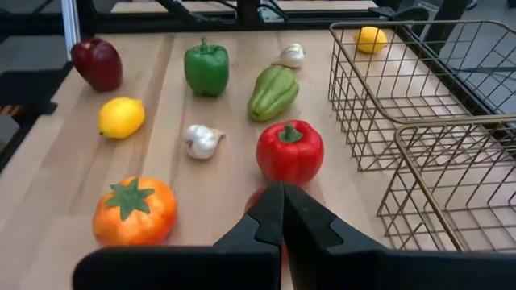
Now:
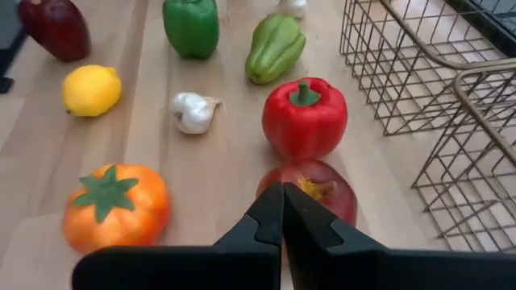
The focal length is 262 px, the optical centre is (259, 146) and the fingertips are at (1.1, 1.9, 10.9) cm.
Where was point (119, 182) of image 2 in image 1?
[140, 190]
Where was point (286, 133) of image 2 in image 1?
[273, 163]
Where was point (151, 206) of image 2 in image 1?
[163, 211]
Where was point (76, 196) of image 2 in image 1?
[107, 199]
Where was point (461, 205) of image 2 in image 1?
[412, 233]
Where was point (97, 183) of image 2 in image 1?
[123, 190]
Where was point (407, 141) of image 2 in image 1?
[378, 177]
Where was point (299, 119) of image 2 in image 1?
[284, 153]
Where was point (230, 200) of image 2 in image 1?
[225, 214]
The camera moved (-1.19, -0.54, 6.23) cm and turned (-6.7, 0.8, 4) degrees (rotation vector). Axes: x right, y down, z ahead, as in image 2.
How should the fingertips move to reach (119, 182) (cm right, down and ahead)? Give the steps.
In image 1: (140, 190)
Lens distortion: small
With the camera's turn undone = (140, 190) rotated by (6.7, -0.8, -4) degrees = (140, 167)
Disparity in x = 140 - 119 = 21 px
Pixels from centre = 140 - 259 = -119 px
Depth = (focal length * move right - pixels from centre * move ahead) / disparity = (262 * (-1.19) - (-119) * 6.23) / 21 = (-311.78 - (-741.37)) / 21 = 429.59 / 21 = 20.5 cm
Right of the camera = (x - centre x) * depth / focal length = (119 - 259) * 20.5 / 262 = -11.0 cm
Down from the camera = (y - centre y) * depth / focal length = (182 - 146) * 20.5 / 262 = 2.8 cm
Offset = (right, down, depth) - fingertips = (-11.0, 2.8, 20.5) - (1.1, 1.9, 10.9) = (-12.1, 0.9, 9.6) cm
Between the fingers? no
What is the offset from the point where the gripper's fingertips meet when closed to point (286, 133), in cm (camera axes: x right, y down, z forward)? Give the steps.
In image 1: (273, 163)
Lens distortion: small
With the camera's turn undone = (273, 163) rotated by (6.7, -0.8, -4) degrees = (269, 131)
Disparity in x = 269 - 286 = -17 px
Pixels from centre = 269 - 259 = 10 px
Depth = (focal length * move right - pixels from centre * move ahead) / disparity = (262 * (-1.19) - 10 * 6.23) / (-17) = (-311.78 - 62.3) / (-17) = -374.08 / (-17) = 22.0 cm
Right of the camera = (x - centre x) * depth / focal length = (286 - 259) * 22.0 / 262 = 2.3 cm
Down from the camera = (y - centre y) * depth / focal length = (133 - 146) * 22.0 / 262 = -1.1 cm
Offset = (right, down, depth) - fingertips = (2.3, -1.1, 22.0) - (1.1, 1.9, 10.9) = (1.2, -3.0, 11.1) cm
Between the fingers? no
